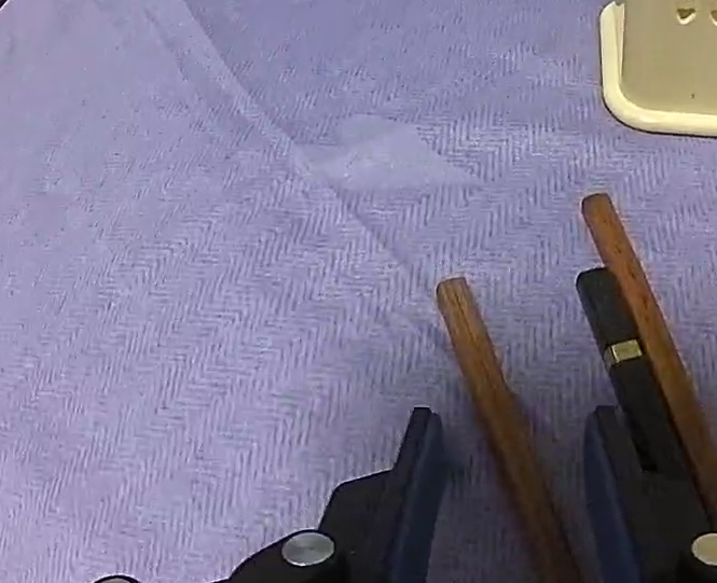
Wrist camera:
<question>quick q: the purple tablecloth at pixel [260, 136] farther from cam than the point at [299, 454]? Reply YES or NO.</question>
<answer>YES</answer>
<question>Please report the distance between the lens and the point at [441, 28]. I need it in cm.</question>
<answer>20.3 cm</answer>
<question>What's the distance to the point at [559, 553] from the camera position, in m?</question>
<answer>0.114 m</answer>
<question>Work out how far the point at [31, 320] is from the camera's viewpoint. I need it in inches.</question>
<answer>6.8 in</answer>
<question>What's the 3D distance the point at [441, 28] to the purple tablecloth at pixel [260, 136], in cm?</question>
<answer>6.9 cm</answer>
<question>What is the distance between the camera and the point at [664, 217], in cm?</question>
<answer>14.8 cm</answer>
